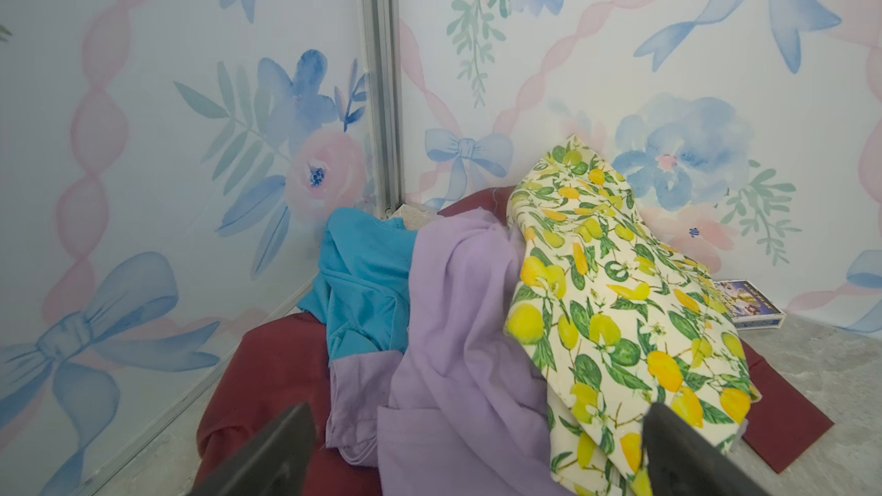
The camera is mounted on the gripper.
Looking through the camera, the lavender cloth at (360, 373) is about 264 mm away.
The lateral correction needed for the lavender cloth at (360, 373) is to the left.
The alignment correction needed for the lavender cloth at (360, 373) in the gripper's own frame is 88 mm to the left and 126 mm down.
